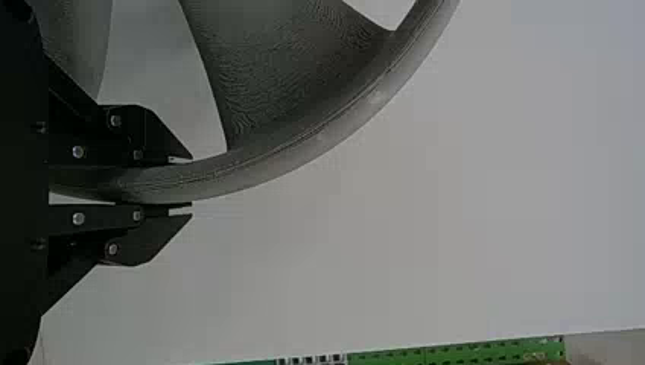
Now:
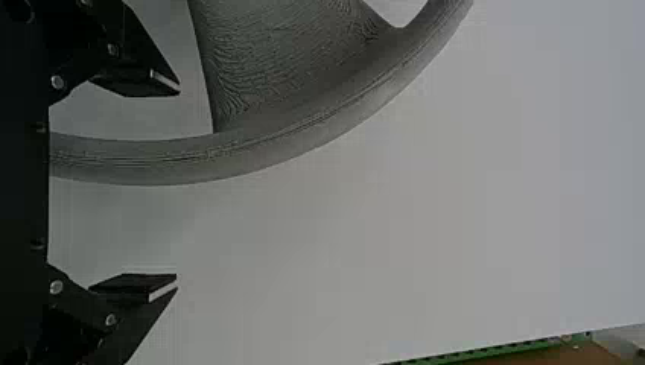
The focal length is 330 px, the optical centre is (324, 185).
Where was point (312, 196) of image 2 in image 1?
[289, 209]
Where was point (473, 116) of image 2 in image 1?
[427, 152]
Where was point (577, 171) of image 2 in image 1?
[510, 204]
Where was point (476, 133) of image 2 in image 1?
[429, 166]
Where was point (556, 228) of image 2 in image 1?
[490, 251]
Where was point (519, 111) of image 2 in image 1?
[465, 151]
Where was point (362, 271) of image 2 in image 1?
[326, 274]
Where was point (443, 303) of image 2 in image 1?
[392, 306]
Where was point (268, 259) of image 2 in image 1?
[248, 258]
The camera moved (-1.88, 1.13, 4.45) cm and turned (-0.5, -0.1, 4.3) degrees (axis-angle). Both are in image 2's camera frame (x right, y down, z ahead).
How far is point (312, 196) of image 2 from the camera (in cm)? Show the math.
In image 1: (289, 209)
Lens distortion: small
With the camera's turn undone = (289, 209) rotated by (0.5, 0.1, -4.3) degrees = (291, 209)
Shift in x = 291 - 312 = -21 px
Pixels from centre = 291 - 324 = -33 px
Depth = (focal length * move right - pixels from centre * move ahead) / shift = (330 * (-1.88) - (-33) * 4.45) / (-21) = (-620.4 - (-146.85)) / (-21) = -473.55 / (-21) = 22.6 cm
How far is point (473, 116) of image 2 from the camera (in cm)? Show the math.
In image 1: (427, 152)
Lens distortion: small
With the camera's turn undone = (427, 152) rotated by (0.5, 0.1, -4.3) degrees = (425, 141)
Shift in x = 425 - 473 = -48 px
Pixels from centre = 425 - 324 = 101 px
Depth = (focal length * move right - pixels from centre * move ahead) / shift = (330 * (-1.88) - 101 * 4.45) / (-48) = (-620.4 - 449.45) / (-48) = -1069.85 / (-48) = 22.3 cm
